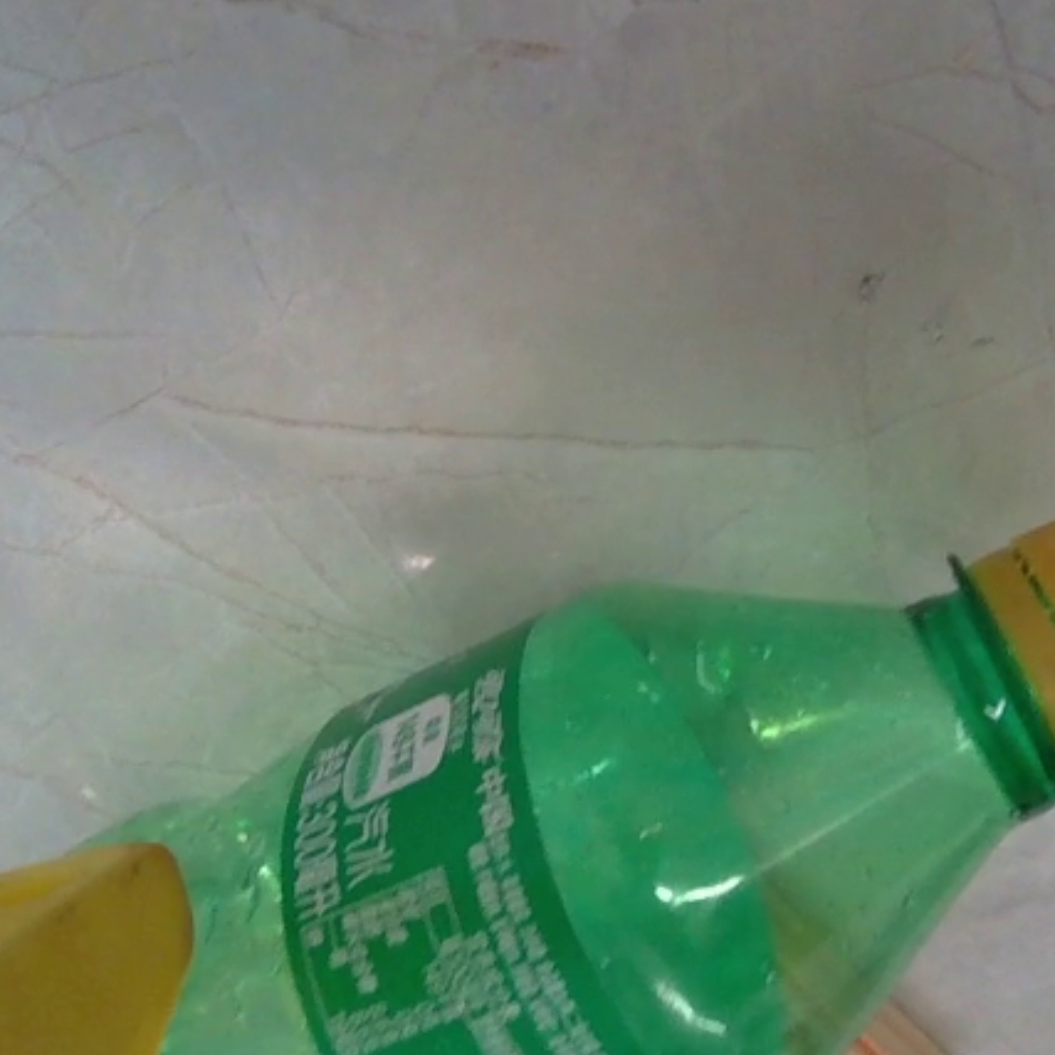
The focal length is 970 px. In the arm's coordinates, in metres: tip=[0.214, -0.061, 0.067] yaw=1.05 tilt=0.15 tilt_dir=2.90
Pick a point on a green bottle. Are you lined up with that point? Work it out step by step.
Green bottle: pixel (621, 861)
Going straight down, the gripper lands at: (673, 896)
Error right in the image ≈ -0.005 m
Error up in the image ≈ 0.004 m
Image right, in the arm's axes = (cos(yaw), sin(yaw)) = (cos(1.05), sin(1.05)) = (0.498, 0.867)
Image up, in the arm's axes = (-sin(yaw), cos(yaw)) = (-0.867, 0.498)
Move = error right × image right + error up × image up = -0.005 × (0.498, 0.867) + 0.004 × (-0.867, 0.498) = (-0.006, -0.002) m
Goal = tip + move = (0.214, -0.061) + (-0.006, -0.002) = (0.208, -0.063) m
Length of the move = √((-0.006)² + (-0.002)²) = 0.006 m
Lined up (within 0.02 m)? 0.006 < 0.02, so yes
